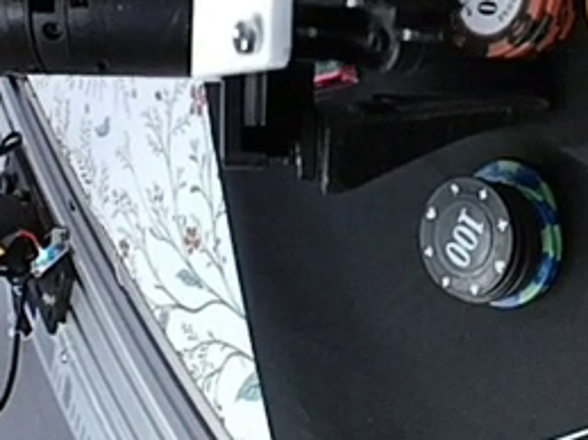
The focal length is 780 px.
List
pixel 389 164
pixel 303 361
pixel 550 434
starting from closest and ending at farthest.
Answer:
pixel 389 164, pixel 550 434, pixel 303 361

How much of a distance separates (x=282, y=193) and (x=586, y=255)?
15.3 centimetres

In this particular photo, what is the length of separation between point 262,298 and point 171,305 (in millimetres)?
117

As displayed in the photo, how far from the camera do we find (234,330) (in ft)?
1.293

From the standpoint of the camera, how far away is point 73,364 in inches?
22.91

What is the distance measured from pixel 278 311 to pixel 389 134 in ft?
0.478

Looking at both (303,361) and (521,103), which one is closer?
(521,103)

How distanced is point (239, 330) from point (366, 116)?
0.672ft

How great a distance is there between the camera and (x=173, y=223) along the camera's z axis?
1.465 ft

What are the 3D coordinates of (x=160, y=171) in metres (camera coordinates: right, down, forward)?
(-0.081, -0.028, 0.464)

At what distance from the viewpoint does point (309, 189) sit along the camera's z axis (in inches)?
13.20

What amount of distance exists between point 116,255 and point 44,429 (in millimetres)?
235

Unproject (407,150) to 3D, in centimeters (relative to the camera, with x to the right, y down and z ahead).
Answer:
(3.2, -2.0, 21.7)

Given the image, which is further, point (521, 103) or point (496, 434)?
point (496, 434)

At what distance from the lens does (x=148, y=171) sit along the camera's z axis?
1.562 feet

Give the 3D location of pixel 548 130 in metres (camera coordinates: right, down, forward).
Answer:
(0.082, -0.028, 0.240)

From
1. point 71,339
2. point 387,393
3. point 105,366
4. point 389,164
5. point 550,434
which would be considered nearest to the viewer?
point 389,164

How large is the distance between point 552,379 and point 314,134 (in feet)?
0.366

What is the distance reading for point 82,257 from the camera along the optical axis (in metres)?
0.564

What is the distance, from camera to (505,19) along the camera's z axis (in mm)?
219

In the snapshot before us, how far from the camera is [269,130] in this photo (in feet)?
0.699

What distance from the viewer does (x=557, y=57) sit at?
0.236 meters
